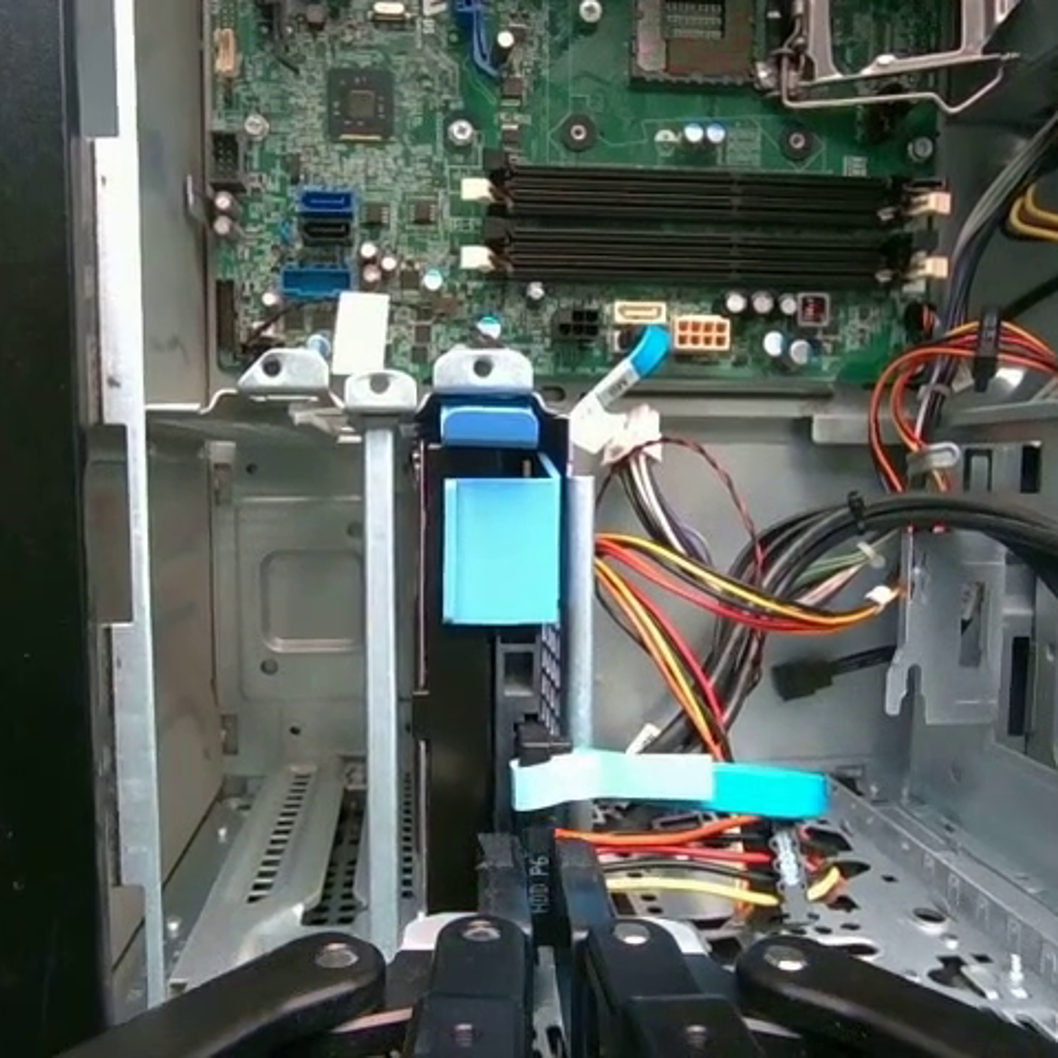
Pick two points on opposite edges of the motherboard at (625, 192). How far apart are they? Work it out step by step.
True size ≈ 23.2 cm
Edge pixels: (212, 192), (926, 192)
Size in the image = 926 - 212 = 714 px
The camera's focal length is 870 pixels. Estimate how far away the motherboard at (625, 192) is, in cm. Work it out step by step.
Distance = focal length × true size / size in the image = 870 × 23.2 / 714 = 28.3 cm
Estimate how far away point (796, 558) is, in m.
0.270
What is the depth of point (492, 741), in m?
0.165
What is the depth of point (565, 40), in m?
0.286
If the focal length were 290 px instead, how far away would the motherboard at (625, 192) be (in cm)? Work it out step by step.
Distance = focal length × true size / size in the image = 290 × 23.2 / 714 = 9.4 cm
